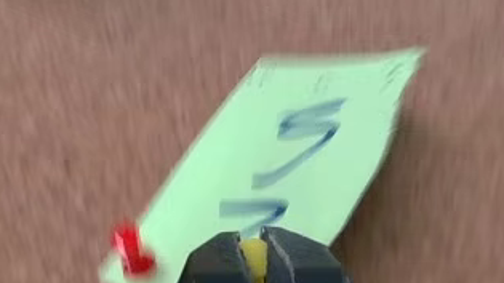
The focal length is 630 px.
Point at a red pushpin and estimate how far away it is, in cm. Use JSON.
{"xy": [138, 261], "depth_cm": 13.6}
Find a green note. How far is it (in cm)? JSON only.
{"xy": [287, 157], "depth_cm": 15.2}
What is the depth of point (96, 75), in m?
0.17
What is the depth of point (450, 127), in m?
0.16
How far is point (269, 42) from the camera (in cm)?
17.8
